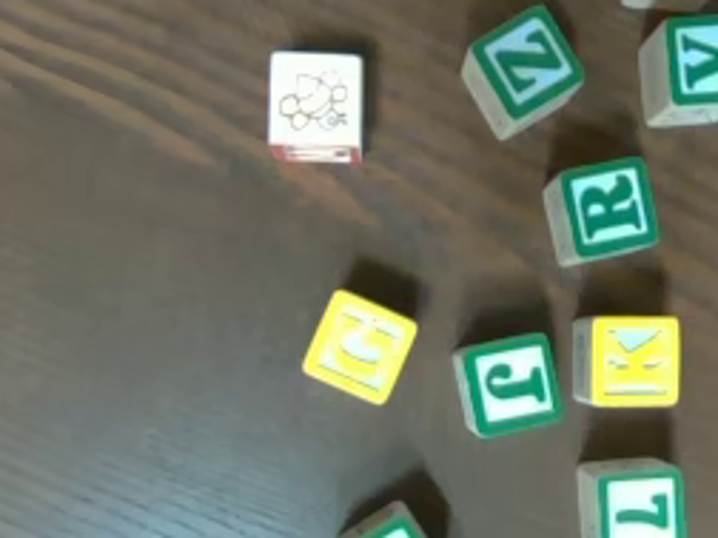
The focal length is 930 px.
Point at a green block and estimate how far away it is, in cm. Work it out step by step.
Position in the image: (508, 382)
Endpoints: (459, 396), (557, 376)
Size in the image = √((557 − 459)² + (396 − 376)²) = 100 px
Physical size ≈ 3.3 cm
Depth = focal length × physical size / size in the image = 930 × 3.3 / 100 = 30.7 cm
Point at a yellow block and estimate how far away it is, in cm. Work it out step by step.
Position in the image: (354, 354)
Endpoints: (316, 329), (403, 366)
Size in the image = √((403 − 316)² + (366 − 329)²) = 95 px
Physical size ≈ 3.1 cm
Depth = focal length × physical size / size in the image = 930 × 3.1 / 95 = 30.3 cm
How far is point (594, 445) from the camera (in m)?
0.34
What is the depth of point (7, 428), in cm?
32.8
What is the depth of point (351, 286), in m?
0.34
